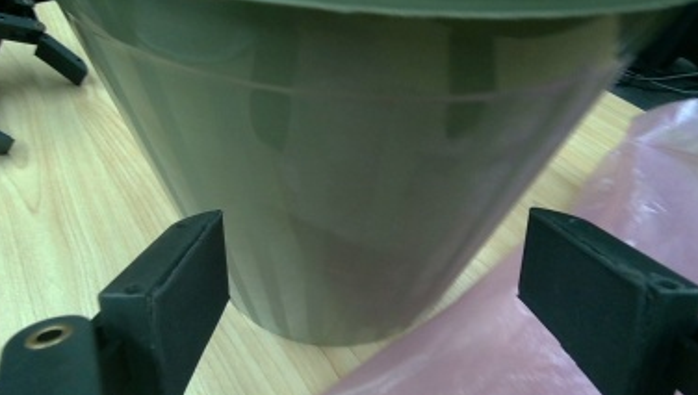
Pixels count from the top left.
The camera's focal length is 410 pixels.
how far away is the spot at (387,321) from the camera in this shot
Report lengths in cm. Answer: 20.1 centimetres
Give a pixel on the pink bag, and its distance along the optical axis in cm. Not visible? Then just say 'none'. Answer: (504,358), 21.5 centimetres
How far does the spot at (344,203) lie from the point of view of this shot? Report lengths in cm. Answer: 12.0 centimetres
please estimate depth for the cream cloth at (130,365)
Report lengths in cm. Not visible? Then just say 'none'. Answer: none
